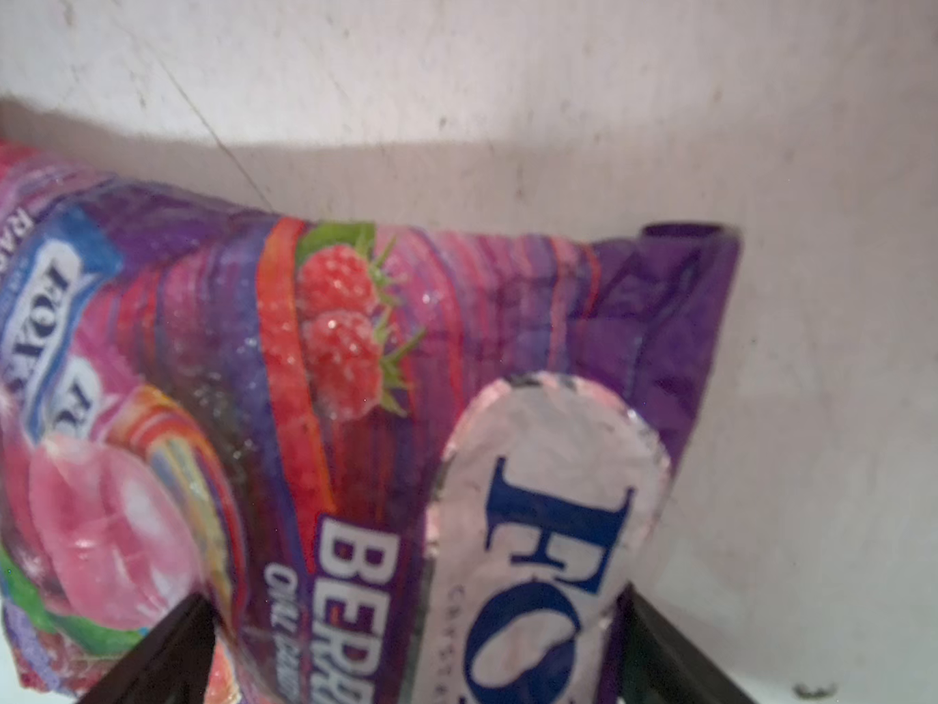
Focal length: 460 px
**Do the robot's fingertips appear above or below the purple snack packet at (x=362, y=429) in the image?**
The robot's fingertips appear below the purple snack packet at (x=362, y=429) in the image.

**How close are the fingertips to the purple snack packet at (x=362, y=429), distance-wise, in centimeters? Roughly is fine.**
Something like 5 centimeters.

